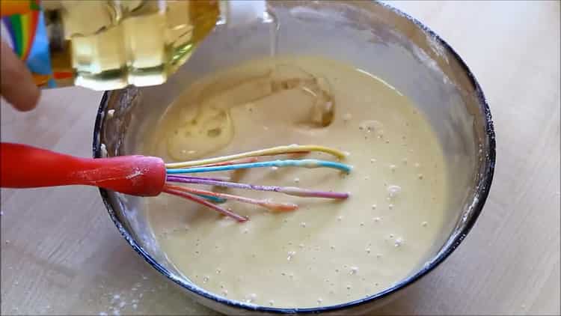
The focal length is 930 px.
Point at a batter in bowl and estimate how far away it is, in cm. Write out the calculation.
Location: (319, 225)
Edge pixels: (139, 150), (444, 195)
Span in pixels = √((444 - 139)² + (195 - 150)²) = 308 px
Actual span ≈ 17.0 cm
Distance from the camera = focal length × actual span / span in pixels = 930 × 17.0 / 308 = 51.3 cm
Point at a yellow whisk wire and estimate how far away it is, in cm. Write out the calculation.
Location: (259, 153)
Edge pixels: (165, 164), (343, 152)
Span in pixels = √((343 - 165)² + (164 - 152)²) = 178 px
Actual span ≈ 9.8 cm
Distance from the camera = focal length × actual span / span in pixels = 930 × 9.8 / 178 = 51.2 cm
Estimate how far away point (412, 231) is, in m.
0.499
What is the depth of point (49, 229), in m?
0.512
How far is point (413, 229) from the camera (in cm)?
49.9
